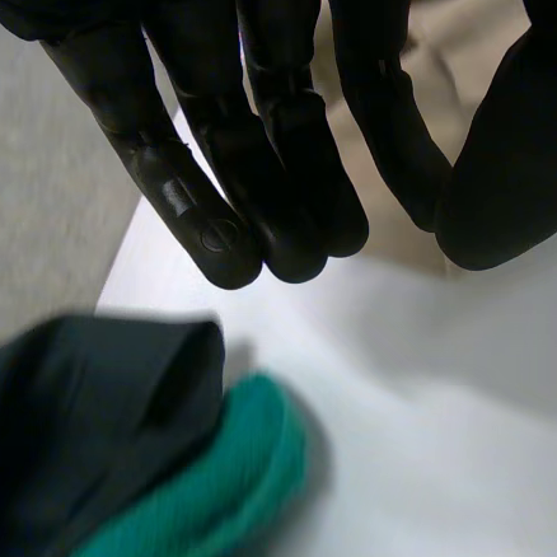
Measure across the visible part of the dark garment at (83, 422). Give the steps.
Physical span ≈ 9.1 cm
Edge pixels: (83, 317), (83, 538)
Span in the image = 538 - 317 = 221 px
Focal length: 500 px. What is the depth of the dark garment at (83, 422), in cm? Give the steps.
Distance = focal length * physical span / span in the image = 500 * 9.1 / 221 = 20.6 cm
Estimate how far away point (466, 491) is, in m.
0.155
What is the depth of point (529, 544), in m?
0.137
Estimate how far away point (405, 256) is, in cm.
21.2
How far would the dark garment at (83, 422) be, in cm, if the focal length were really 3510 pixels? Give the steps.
Distance = focal length * physical span / span in the image = 3510 * 9.1 / 221 = 144.5 cm
